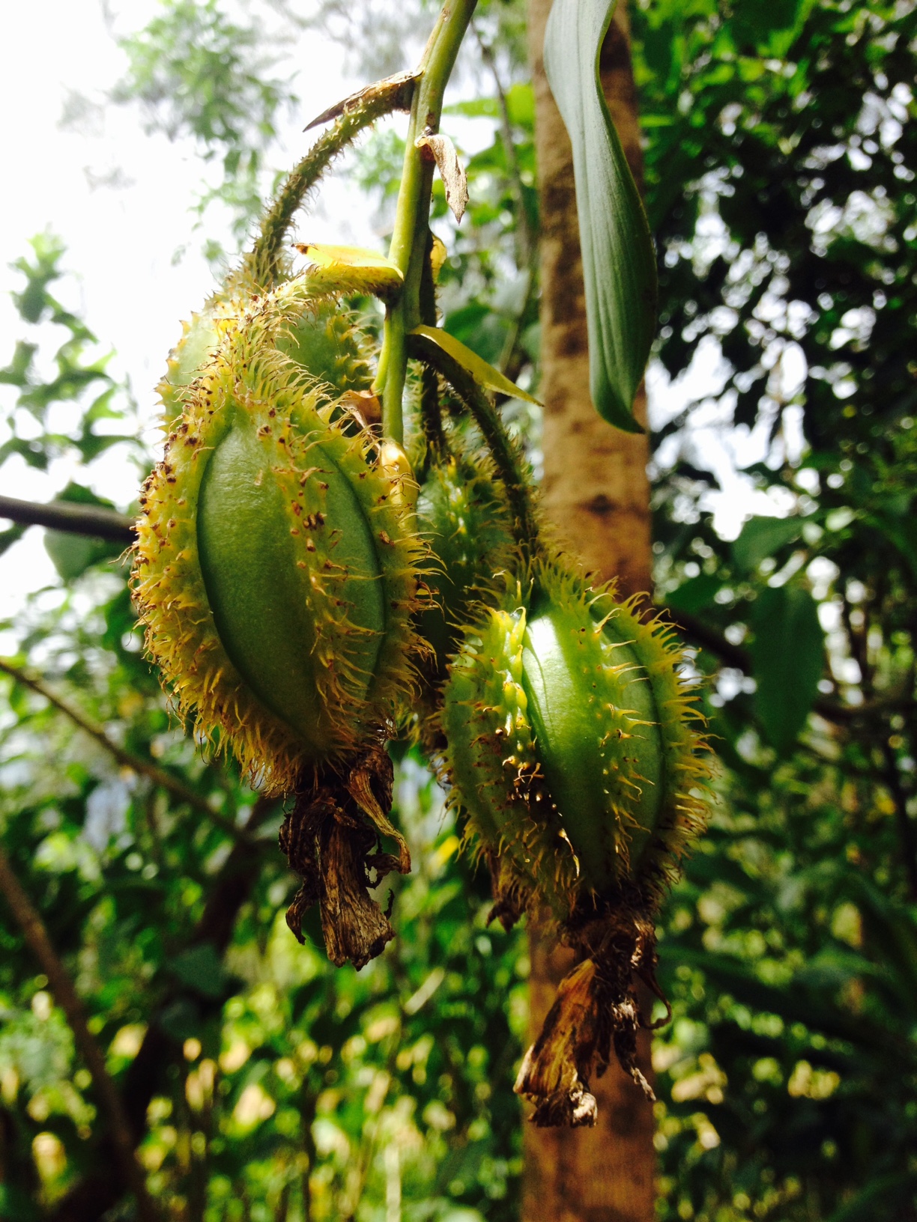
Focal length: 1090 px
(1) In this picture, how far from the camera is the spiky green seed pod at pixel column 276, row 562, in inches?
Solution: 5.5
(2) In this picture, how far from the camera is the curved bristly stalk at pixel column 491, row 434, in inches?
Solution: 6.9
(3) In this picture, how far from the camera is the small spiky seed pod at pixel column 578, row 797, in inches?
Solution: 6.1
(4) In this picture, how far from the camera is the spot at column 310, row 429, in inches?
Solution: 5.8
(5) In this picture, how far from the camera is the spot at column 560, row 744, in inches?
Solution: 6.1
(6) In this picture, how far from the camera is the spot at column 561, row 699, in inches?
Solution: 6.2
